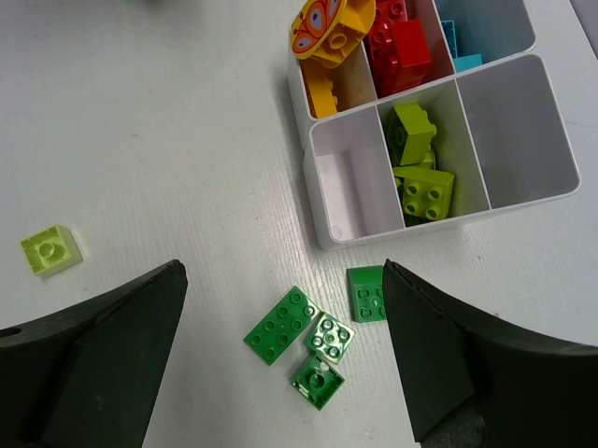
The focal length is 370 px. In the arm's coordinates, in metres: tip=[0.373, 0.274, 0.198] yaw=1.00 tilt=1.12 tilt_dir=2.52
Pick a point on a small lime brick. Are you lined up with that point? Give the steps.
Small lime brick: at (50, 251)
Spot straight below the gripper: (270, 294)
Gap right in the picture ≈ -0.184 m
Gap up in the picture ≈ 0.031 m
Picture right, in the arm's axes = (cos(yaw), sin(yaw)) = (cos(1.00), sin(1.00)) = (0.540, 0.841)
Picture up, in the arm's axes = (-sin(yaw), cos(yaw)) = (-0.841, 0.540)
Move = gap right × picture right + gap up × picture up = -0.184 × (0.540, 0.841) + 0.031 × (-0.841, 0.540) = (-0.125, -0.138) m
Goal = tip + move = (0.373, 0.274) + (-0.125, -0.138) = (0.248, 0.136) m
Length of the move = √((-0.125)² + (-0.138)²) = 0.186 m
Lined up (within 0.02 m)? 0.186 ≥ 0.02, so no
